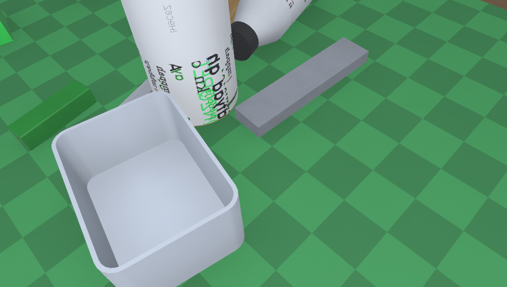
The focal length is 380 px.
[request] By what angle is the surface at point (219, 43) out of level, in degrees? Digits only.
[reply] 90
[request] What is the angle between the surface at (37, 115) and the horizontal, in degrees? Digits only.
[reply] 0
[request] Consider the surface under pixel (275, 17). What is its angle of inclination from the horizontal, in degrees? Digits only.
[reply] 62
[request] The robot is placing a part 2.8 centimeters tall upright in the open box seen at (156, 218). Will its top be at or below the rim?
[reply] Yes
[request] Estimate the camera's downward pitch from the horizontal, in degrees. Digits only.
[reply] 51
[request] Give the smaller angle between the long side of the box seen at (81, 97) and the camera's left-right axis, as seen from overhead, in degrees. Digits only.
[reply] 53
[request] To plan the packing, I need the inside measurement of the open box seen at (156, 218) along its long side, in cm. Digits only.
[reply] 9.9
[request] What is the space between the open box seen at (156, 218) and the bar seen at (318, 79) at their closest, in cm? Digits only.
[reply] 4.4
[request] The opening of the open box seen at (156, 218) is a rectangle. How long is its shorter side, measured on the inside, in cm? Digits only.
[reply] 7.3
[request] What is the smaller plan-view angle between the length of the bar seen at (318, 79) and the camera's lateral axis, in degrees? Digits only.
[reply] 41
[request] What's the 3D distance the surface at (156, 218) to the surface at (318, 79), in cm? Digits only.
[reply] 16.4
